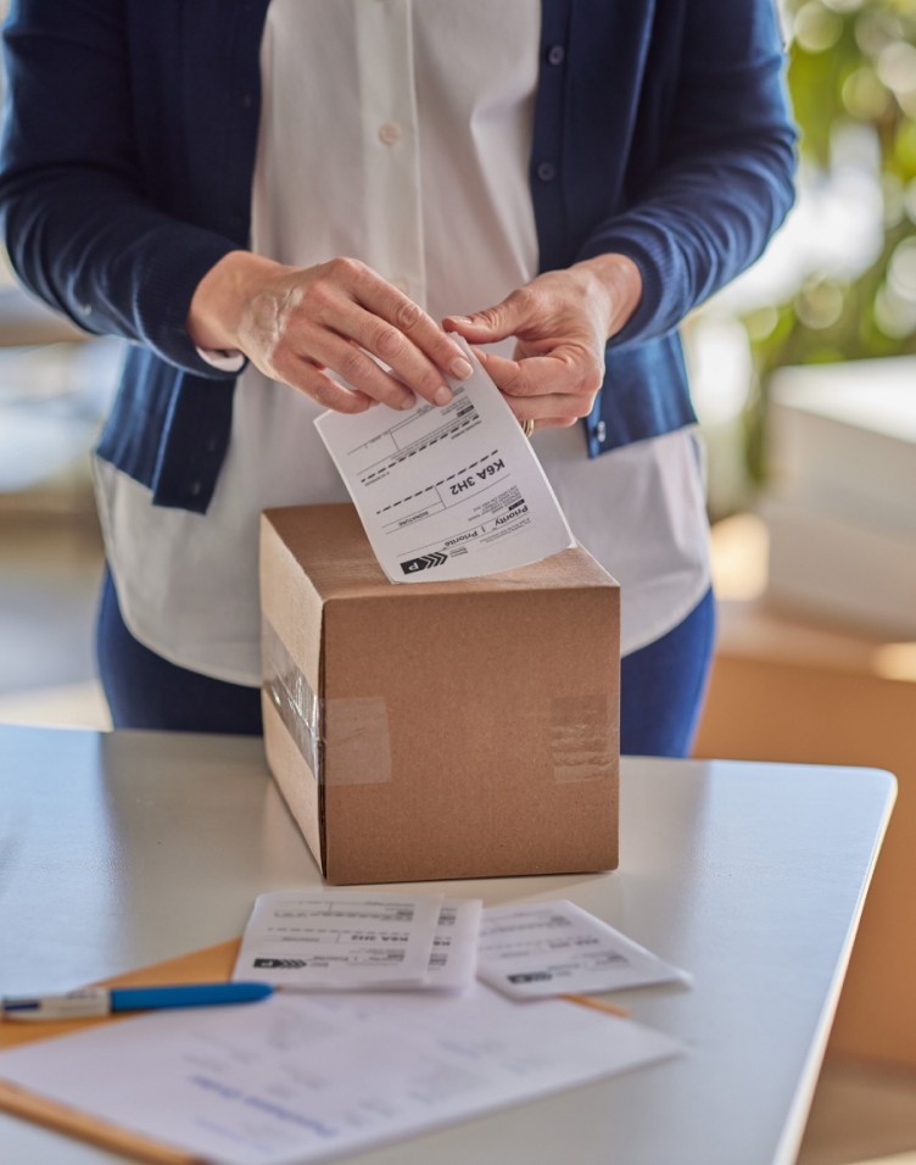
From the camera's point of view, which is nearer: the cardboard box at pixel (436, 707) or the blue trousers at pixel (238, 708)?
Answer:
The cardboard box, it seems.
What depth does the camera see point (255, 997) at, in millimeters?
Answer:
I'd estimate 1258 mm.
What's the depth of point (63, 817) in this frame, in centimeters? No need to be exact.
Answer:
It's 150 cm away.
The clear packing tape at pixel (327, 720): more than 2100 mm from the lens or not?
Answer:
Nope.
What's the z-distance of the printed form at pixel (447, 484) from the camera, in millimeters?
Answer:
Close to 1387 mm.
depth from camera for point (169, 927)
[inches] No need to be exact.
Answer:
Close to 53 in.
